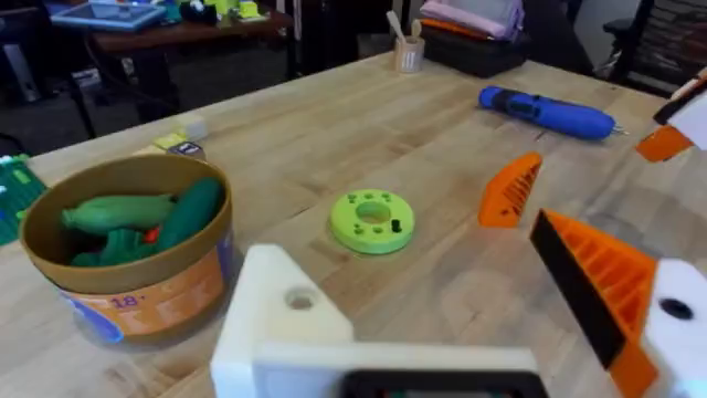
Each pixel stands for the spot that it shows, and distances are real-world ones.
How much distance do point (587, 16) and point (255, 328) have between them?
111.60 inches

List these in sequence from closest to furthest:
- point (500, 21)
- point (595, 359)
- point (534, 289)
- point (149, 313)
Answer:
point (149, 313) < point (595, 359) < point (534, 289) < point (500, 21)

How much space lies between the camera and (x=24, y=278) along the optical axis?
35.6 cm

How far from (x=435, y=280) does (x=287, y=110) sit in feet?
1.32

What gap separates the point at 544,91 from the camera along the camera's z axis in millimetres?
776

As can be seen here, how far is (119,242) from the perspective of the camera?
0.29 m

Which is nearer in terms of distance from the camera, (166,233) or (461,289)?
(166,233)

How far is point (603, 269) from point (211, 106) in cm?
63.3

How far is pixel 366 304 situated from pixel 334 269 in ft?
0.16

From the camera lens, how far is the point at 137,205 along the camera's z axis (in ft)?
1.07

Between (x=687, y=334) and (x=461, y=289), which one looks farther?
(x=461, y=289)

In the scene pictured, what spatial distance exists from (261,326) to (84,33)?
1.54 m

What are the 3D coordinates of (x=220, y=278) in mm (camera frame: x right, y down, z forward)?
(-100, 58, 310)

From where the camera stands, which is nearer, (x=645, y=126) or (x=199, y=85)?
(x=645, y=126)

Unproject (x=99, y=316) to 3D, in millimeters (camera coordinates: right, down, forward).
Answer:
(-170, 77, 273)

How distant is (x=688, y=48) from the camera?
4.725ft

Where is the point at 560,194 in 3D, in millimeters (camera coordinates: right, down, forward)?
(263, -11, 503)

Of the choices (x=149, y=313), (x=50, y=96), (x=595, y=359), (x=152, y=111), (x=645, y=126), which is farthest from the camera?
(x=50, y=96)

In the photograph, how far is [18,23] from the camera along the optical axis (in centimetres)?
224.1

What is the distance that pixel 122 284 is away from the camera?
0.25 metres

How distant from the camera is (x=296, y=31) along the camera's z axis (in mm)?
2673

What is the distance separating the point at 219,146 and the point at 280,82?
2.38 m

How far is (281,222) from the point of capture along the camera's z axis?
43.1 cm
